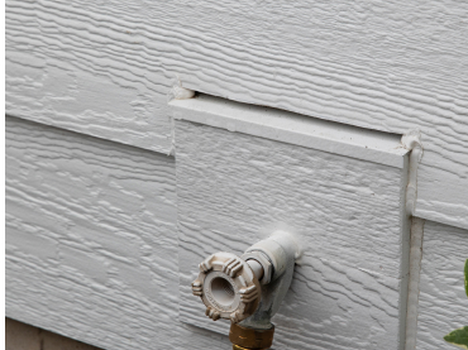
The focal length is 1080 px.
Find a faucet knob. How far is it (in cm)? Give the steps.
Pixel: (227, 287)
Opposite edges: (206, 258), (248, 316)
Span in pixels = sqrt((248 - 206)^2 + (316 - 258)^2) = 72 px
Physical span ≈ 5.3 cm
Depth = focal length * physical span / span in pixels = 1080 * 5.3 / 72 = 79.5 cm
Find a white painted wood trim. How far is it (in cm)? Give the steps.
Pixel: (291, 128)
Opposite edges: (170, 102), (405, 153)
Span in pixels = sqrt((405 - 170)^2 + (153 - 102)^2) = 240 px
Physical span ≈ 18.9 cm
Depth = focal length * physical span / span in pixels = 1080 * 18.9 / 240 = 85.0 cm
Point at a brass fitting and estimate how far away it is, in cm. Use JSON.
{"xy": [248, 348], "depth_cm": 86.5}
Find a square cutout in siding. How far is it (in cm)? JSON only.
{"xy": [313, 206], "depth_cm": 86.4}
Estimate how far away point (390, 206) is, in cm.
83.0
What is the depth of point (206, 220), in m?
0.914
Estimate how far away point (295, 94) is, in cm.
85.5
